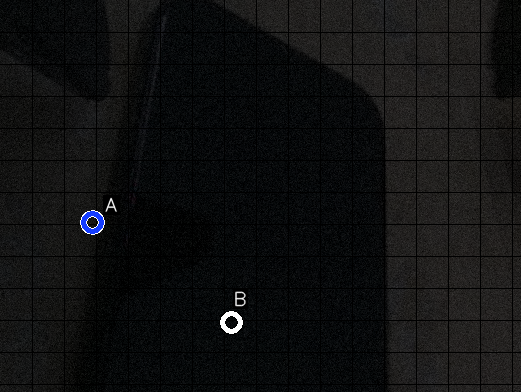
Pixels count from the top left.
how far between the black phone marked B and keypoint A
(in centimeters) Looks like 3.4 cm.
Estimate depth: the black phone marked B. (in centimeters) 15.5 cm from the camera.
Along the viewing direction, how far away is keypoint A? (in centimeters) Close to 15.1 cm.
